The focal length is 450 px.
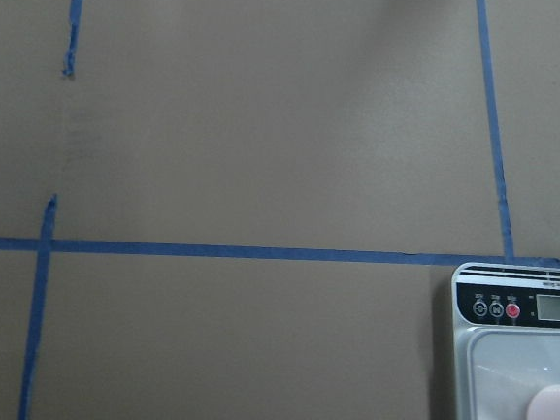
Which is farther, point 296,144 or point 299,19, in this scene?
point 299,19

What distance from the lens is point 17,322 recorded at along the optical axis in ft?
1.131

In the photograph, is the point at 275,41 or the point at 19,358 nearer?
the point at 19,358

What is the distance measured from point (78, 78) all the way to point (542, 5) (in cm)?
47.6

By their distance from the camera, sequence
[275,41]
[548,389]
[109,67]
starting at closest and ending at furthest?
[548,389] → [109,67] → [275,41]

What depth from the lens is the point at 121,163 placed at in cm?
38.5

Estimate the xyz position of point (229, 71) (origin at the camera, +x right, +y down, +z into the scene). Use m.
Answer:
(-0.046, -0.128, 0.419)

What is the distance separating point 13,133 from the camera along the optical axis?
37.9 cm

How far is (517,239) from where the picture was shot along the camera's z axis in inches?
16.37

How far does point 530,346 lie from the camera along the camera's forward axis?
358 millimetres

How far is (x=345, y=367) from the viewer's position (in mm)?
368

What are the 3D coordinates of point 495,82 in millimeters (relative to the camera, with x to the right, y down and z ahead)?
(215, -127, 453)

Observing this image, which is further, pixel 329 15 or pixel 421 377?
pixel 329 15

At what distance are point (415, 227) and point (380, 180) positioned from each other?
52 millimetres

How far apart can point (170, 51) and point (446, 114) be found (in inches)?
10.52

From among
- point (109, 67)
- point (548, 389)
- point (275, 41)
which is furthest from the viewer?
point (275, 41)

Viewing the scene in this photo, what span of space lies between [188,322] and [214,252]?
0.197 feet

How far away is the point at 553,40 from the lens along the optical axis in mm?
476

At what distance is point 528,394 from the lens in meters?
0.348

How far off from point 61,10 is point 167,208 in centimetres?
20.9

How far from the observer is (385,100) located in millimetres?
433

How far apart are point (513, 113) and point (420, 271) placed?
0.625 feet

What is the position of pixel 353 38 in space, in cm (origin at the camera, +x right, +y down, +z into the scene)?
(7.2, -16.8, 44.5)
